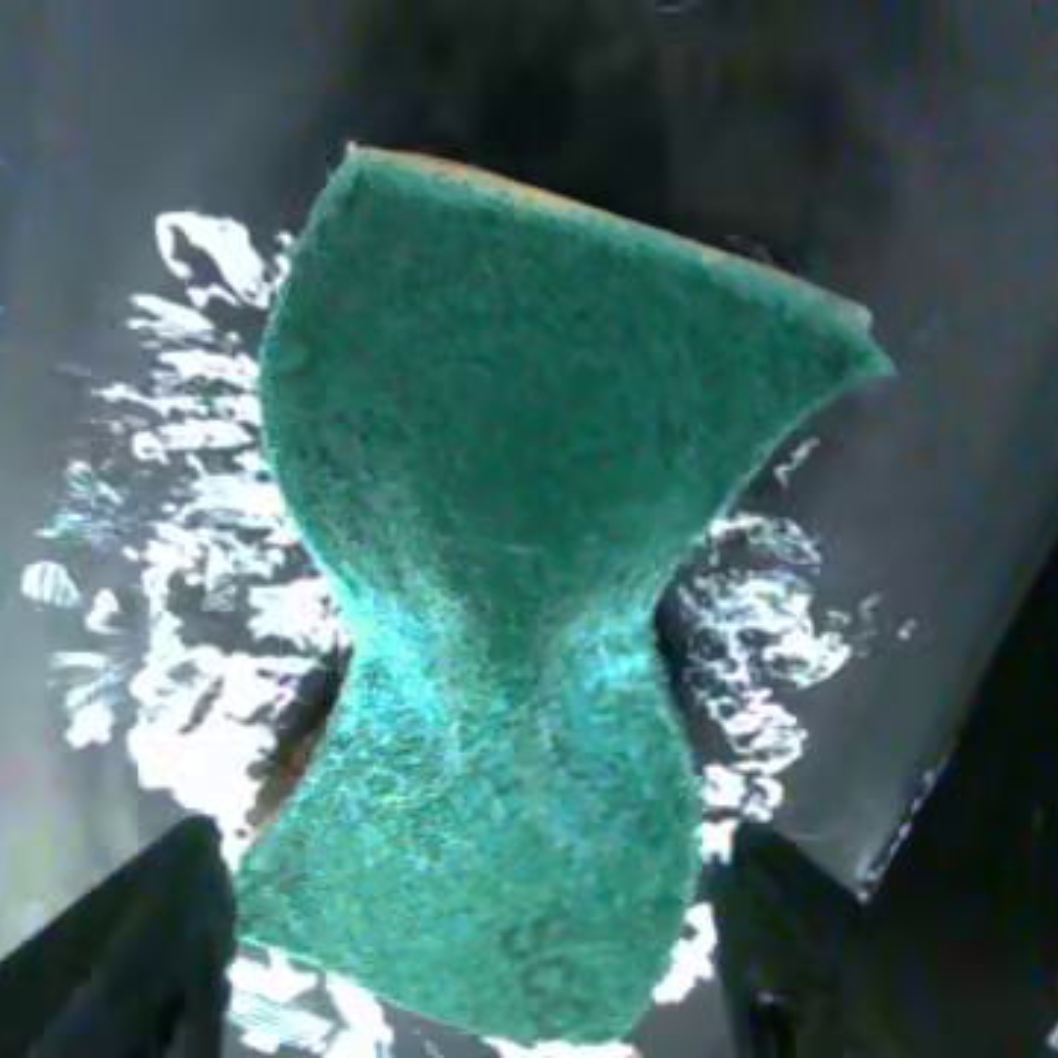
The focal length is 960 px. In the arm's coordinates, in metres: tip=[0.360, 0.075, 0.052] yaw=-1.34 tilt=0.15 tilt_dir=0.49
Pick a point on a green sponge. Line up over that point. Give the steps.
Green sponge: pixel (527, 468)
Where the gripper would land: (475, 722)
Gap right in the image ≈ 0.006 m
Gap up in the image ≈ 0.035 m
Image right, in the arm's axes = (cos(yaw), sin(yaw)) = (cos(-1.34), sin(-1.34)) = (0.229, -0.973)
Image up, in the arm's axes = (-sin(yaw), cos(yaw)) = (0.973, 0.229)
Move = gap right · image right + gap up · image up = 0.006 · (0.229, -0.973) + 0.035 · (0.973, 0.229) = (0.035, 0.002) m
Goal = tip + move = (0.360, 0.075) + (0.035, 0.002) = (0.395, 0.077) m
Length of the move = √(0.035² + 0.002²) = 0.035 m
Lined up already (within 0.02 m)? 0.035 ≥ 0.02, so no
